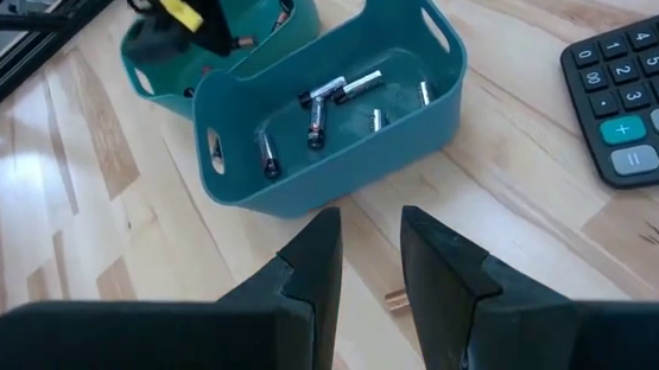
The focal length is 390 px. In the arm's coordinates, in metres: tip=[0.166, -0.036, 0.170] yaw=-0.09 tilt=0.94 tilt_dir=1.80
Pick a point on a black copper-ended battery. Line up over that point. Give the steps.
Black copper-ended battery: at (270, 161)
Where the gripper would land: (457, 312)
Offset right in the image ≈ -0.141 m
Offset up in the image ≈ 0.134 m
Image right, in the arm's axes = (cos(yaw), sin(yaw)) = (cos(-0.09), sin(-0.09)) = (0.996, -0.090)
Image up, in the arm's axes = (-sin(yaw), cos(yaw)) = (0.090, 0.996)
Move = offset right * image right + offset up * image up = -0.141 * (0.996, -0.090) + 0.134 * (0.090, 0.996) = (-0.128, 0.146) m
Target = tip + move = (0.166, -0.036) + (-0.128, 0.146) = (0.038, 0.110) m
Distance to move = sqrt((-0.128)^2 + 0.146^2) = 0.194 m
Lined up before moving (within 0.02 m)? 0.194 >= 0.02, so no
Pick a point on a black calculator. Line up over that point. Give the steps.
Black calculator: at (633, 68)
Where the gripper would land: (457, 312)
Offset right in the image ≈ 0.140 m
Offset up in the image ≈ 0.141 m
Image right, in the arm's axes = (cos(yaw), sin(yaw)) = (cos(-0.09), sin(-0.09)) = (0.996, -0.090)
Image up, in the arm's axes = (-sin(yaw), cos(yaw)) = (0.090, 0.996)
Move = offset right * image right + offset up * image up = 0.140 * (0.996, -0.090) + 0.141 * (0.090, 0.996) = (0.152, 0.128) m
Target = tip + move = (0.166, -0.036) + (0.152, 0.128) = (0.318, 0.092) m
Distance to move = sqrt(0.152^2 + 0.128^2) = 0.199 m
Lined up before moving (within 0.02 m)? 0.199 >= 0.02, so no
